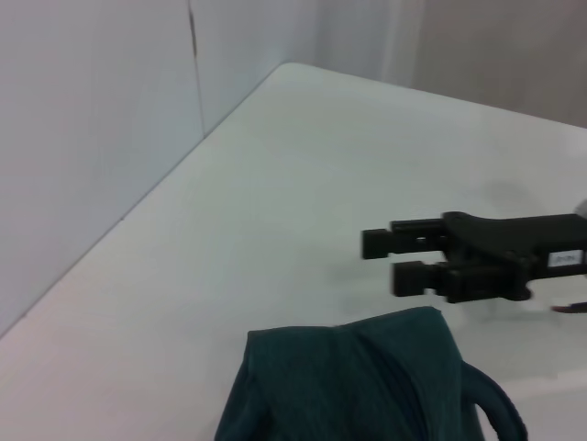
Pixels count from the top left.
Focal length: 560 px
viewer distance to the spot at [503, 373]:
17.3 inches
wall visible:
yes
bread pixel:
not visible
